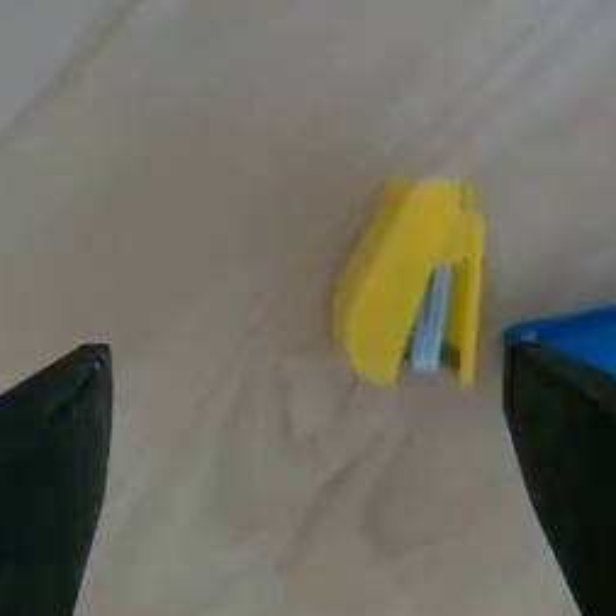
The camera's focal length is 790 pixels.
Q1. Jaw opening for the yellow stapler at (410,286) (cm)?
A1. 2.5cm.

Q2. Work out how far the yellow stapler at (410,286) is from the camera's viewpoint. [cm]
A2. 14.0cm.

